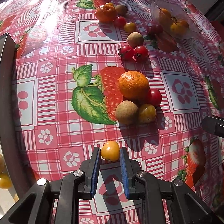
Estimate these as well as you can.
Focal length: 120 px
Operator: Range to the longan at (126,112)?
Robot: 4.9 in
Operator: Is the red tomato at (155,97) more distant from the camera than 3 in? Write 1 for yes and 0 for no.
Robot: 1
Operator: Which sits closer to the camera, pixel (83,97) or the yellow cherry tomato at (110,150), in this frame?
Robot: the yellow cherry tomato at (110,150)
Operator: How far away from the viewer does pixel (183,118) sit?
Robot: 6.3 in
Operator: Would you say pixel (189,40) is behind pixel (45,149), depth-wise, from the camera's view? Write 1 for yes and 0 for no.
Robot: 1
